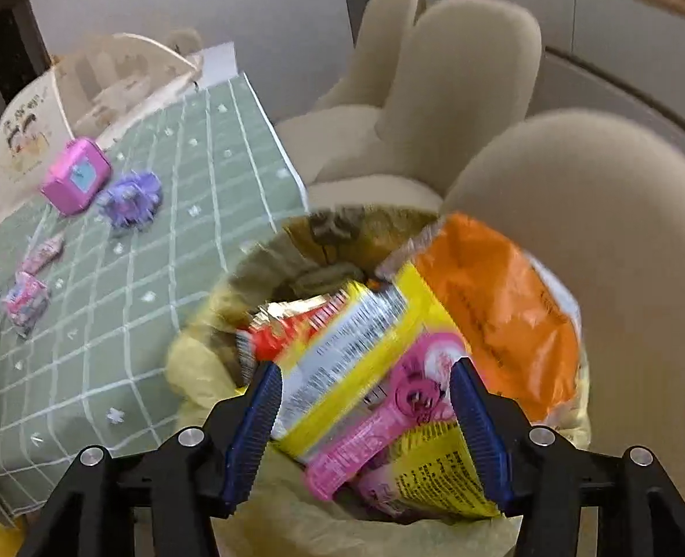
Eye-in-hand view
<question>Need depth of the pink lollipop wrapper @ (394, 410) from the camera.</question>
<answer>Depth: 14.5 cm.</answer>
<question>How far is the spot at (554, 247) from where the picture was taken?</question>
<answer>About 19.3 cm from the camera.</answer>
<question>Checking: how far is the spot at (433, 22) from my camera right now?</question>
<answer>Estimated at 56.9 cm.</answer>
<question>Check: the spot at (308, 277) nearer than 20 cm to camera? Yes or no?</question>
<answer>no</answer>
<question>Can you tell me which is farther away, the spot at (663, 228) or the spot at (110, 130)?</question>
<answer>It's the spot at (110, 130).</answer>
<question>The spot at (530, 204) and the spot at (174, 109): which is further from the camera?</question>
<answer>My answer is the spot at (174, 109).</answer>
